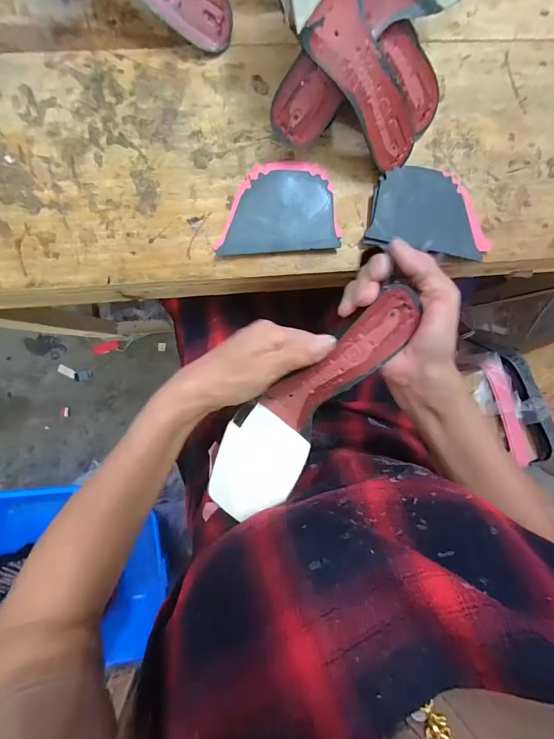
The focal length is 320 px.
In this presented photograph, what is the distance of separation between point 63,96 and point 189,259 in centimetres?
21.0

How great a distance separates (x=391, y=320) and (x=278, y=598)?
20.8 centimetres

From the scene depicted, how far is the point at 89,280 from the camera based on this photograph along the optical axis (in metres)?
0.34

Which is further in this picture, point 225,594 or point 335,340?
point 335,340

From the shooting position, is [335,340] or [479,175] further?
[479,175]

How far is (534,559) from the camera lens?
177 mm

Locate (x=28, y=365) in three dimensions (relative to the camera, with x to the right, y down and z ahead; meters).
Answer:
(-0.771, -0.013, 1.004)

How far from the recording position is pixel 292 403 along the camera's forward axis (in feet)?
0.99

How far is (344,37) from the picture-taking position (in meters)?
0.27

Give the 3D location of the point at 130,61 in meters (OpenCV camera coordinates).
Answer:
(-0.154, -0.324, 0.340)

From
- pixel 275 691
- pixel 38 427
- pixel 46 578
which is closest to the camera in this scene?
pixel 275 691

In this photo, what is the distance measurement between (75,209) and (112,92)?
0.418 feet

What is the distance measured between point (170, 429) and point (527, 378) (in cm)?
62.3

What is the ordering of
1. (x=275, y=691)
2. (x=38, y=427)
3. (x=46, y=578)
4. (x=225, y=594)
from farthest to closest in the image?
(x=38, y=427) > (x=46, y=578) > (x=225, y=594) > (x=275, y=691)

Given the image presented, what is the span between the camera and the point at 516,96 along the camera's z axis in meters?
0.37

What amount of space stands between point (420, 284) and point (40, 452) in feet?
3.89

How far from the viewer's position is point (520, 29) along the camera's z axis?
1.192ft

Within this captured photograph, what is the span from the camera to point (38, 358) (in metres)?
1.01

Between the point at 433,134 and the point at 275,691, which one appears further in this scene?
the point at 433,134

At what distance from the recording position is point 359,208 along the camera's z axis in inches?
14.10

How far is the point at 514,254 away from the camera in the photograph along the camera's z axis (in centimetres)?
37.7

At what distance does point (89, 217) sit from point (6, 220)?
8.5 cm

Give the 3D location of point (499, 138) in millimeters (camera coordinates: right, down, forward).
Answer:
(252, -262, 368)
